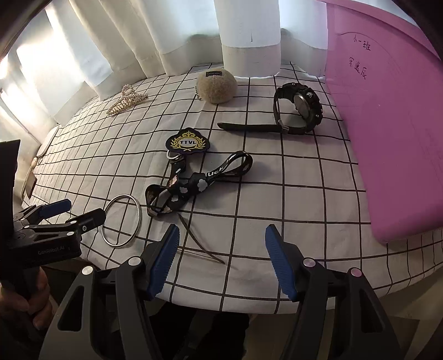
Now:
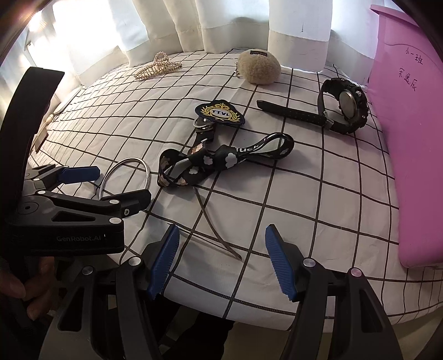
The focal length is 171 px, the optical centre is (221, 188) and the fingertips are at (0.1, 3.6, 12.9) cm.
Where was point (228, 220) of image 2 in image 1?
[209, 234]
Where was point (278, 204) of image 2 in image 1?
[247, 213]
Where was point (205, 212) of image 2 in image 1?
[190, 231]
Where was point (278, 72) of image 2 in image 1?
[234, 88]
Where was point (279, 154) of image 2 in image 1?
[242, 170]
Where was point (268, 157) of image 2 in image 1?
[233, 175]
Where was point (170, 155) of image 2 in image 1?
[153, 189]
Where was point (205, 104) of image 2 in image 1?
[173, 136]
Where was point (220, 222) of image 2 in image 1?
[203, 236]
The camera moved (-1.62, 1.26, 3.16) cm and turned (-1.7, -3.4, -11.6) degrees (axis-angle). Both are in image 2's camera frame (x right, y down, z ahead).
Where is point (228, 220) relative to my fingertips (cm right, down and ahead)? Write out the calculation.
In image 1: (209, 234)
Lens distortion: small
Without the rotation = (209, 234) rotated by (1.7, 3.4, 11.6) degrees = (211, 226)
Shift in x = 211 − 228 = -17 px
Pixels from centre = 211 − 221 = -10 px
Depth = (focal length × move right − pixels from centre × move ahead) / shift = (171 × (-1.62) − (-10) × 3.16) / (-17) = (-277.02 − (-31.6)) / (-17) = -245.42 / (-17) = 14.4 cm
Right of the camera = (x − centre x) × depth / focal length = (228 − 221) × 14.4 / 171 = 0.6 cm
Down from the camera = (y − centre y) × depth / focal length = (220 − 188) × 14.4 / 171 = 2.7 cm
From the fingertips = (right, down, depth) − fingertips = (0.6, 2.7, 14.4) − (0.1, 3.6, 12.9) = (0.5, -0.9, 1.5) cm
Between the fingers? no
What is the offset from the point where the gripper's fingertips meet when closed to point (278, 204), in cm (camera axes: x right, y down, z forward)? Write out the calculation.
In image 1: (247, 213)
Lens distortion: small
Without the rotation = (247, 213) rotated by (1.7, 3.4, 11.6) degrees = (252, 214)
Shift in x = 252 − 278 = -26 px
Pixels from centre = 252 − 221 = 31 px
Depth = (focal length × move right − pixels from centre × move ahead) / shift = (171 × (-1.62) − 31 × 3.16) / (-26) = (-277.02 − 97.96) / (-26) = -374.98 / (-26) = 14.4 cm
Right of the camera ≈ 5.0 cm
Down from the camera ≈ 1.4 cm
From the fingertips = (right, down, depth) − fingertips = (5.0, 1.4, 14.4) − (0.1, 3.6, 12.9) = (4.9, -2.2, 1.5) cm
Between the fingers? no
